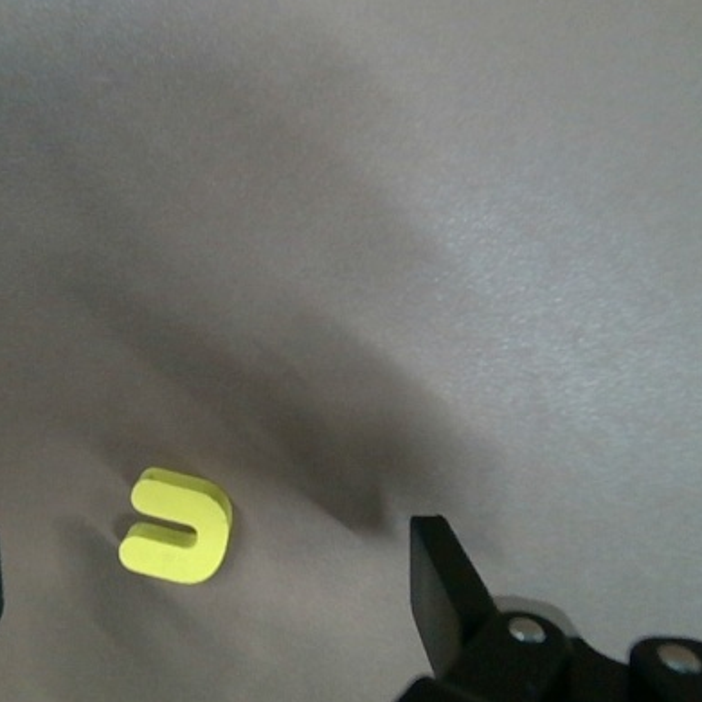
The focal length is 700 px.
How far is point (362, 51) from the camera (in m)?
0.15
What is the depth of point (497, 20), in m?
0.15
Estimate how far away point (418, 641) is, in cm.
16.7
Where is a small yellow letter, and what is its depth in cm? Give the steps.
Position in the image: (175, 524)
Endpoints: (166, 581), (190, 476)
Size in the image = sqrt((190 - 166)^2 + (581 - 476)^2) = 108 px
Actual size: about 2.5 cm
Distance = focal length * actual size / size in the image = 700 * 2.5 / 108 = 16.2 cm
